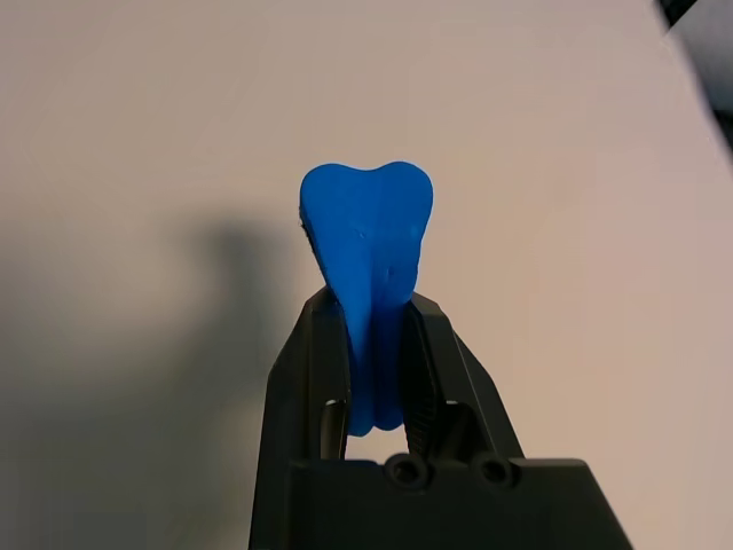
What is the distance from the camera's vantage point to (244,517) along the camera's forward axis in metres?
0.18

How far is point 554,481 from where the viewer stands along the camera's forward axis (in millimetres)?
67

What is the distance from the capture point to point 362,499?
0.06 m

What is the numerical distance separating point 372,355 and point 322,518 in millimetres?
66

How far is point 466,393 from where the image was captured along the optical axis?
94 millimetres

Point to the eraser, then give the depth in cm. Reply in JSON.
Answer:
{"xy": [367, 248], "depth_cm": 12.1}

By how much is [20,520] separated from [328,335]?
5.80 inches

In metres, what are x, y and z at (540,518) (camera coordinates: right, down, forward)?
(0.025, 0.034, 0.062)

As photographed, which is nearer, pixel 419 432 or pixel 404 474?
pixel 404 474

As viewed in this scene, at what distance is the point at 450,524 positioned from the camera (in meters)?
0.06

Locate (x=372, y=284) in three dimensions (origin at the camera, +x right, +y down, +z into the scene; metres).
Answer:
(0.003, 0.003, 0.123)

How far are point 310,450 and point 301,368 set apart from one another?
23mm

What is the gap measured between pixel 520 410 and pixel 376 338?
0.438 feet

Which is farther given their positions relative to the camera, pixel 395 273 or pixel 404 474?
pixel 395 273

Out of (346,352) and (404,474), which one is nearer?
(404,474)

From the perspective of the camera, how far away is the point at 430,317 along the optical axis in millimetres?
115

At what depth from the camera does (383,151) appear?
25.3 cm

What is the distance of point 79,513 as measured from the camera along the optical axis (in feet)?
0.54
